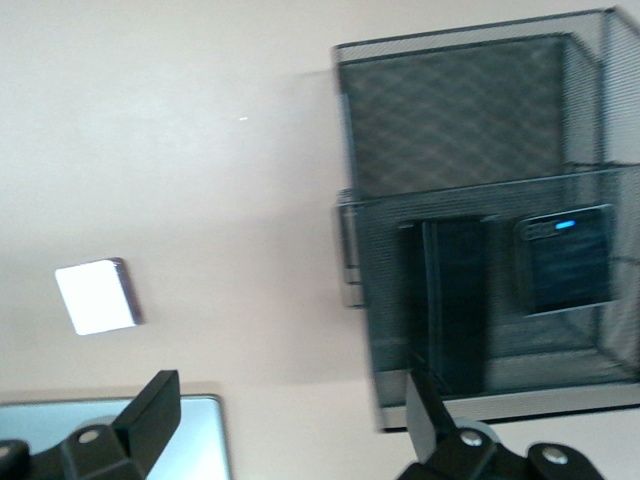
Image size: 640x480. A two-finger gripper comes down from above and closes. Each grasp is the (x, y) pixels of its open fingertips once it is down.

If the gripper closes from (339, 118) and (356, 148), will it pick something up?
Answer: No

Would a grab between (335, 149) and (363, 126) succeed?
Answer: Yes

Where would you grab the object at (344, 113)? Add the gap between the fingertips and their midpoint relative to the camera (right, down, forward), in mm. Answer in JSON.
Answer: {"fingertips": [[334, 136], [363, 132]], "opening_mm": 31, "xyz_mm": [28, -116, 419]}

